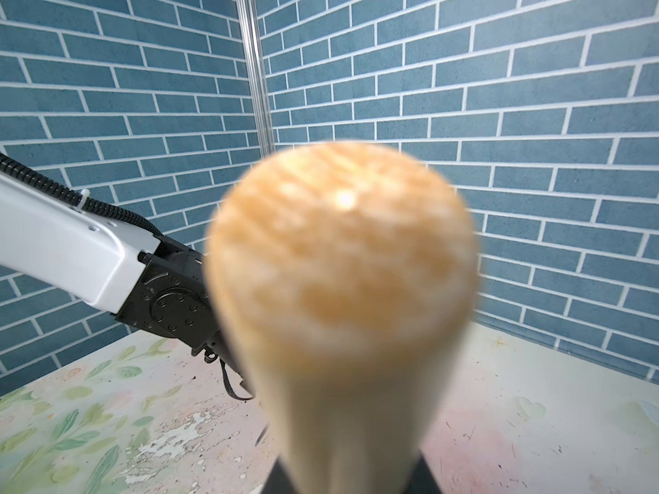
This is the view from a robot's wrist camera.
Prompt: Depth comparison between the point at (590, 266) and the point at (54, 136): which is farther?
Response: The point at (54, 136)

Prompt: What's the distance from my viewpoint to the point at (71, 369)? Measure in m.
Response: 0.545 meters

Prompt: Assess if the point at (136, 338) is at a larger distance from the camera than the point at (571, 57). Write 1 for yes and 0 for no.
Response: 1

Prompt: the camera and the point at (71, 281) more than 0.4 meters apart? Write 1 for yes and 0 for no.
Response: 0

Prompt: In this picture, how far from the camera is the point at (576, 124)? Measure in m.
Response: 0.415 meters

